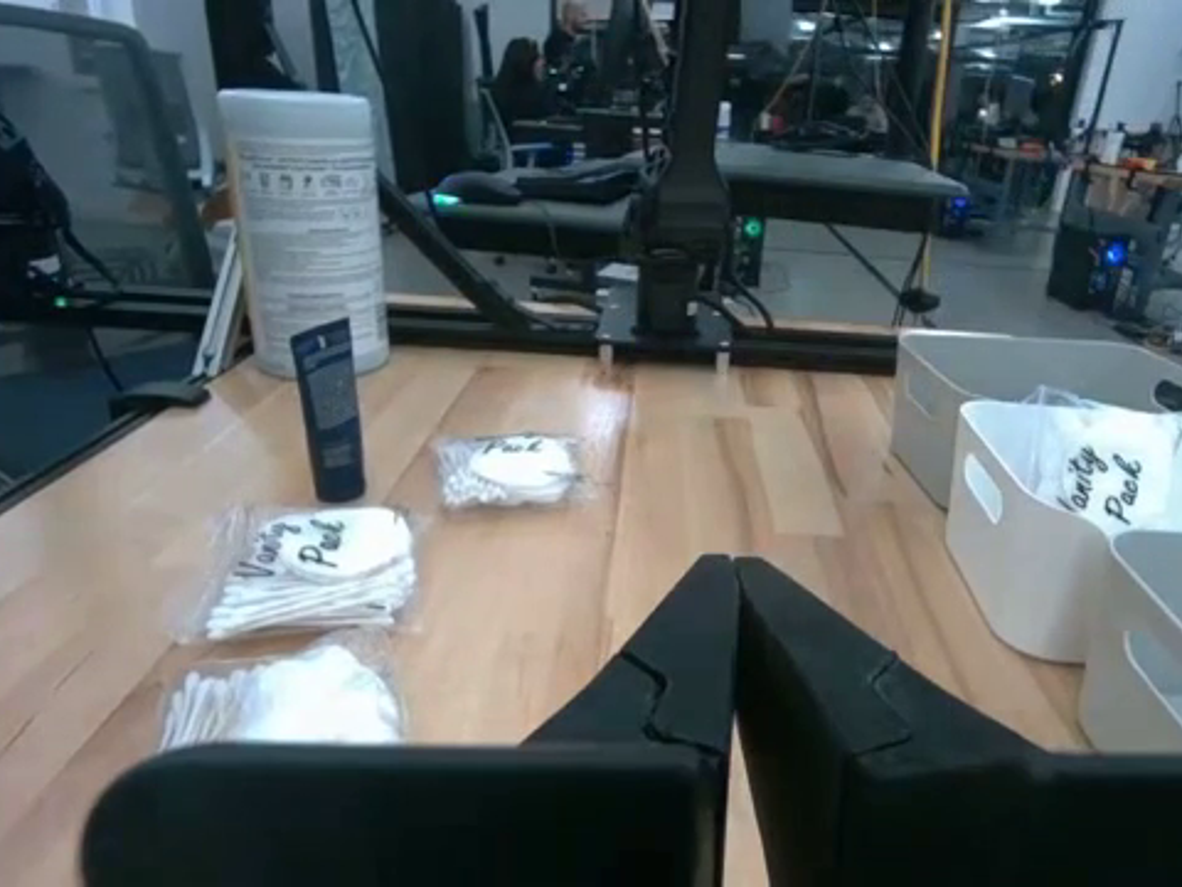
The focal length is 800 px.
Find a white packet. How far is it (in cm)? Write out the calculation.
Location: (316, 565)
Opposite edges: (208, 575), (414, 559)
Span in the image = √((414 - 208)² + (575 - 559)²) = 207 px
True span ≈ 9.1 cm
Depth = focal length · true span / span in the image = 800 · 9.1 / 207 = 35.2 cm
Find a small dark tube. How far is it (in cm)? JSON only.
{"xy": [321, 346], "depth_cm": 43.0}
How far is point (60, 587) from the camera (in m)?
0.366
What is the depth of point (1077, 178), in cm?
459.0
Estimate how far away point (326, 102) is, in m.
0.573
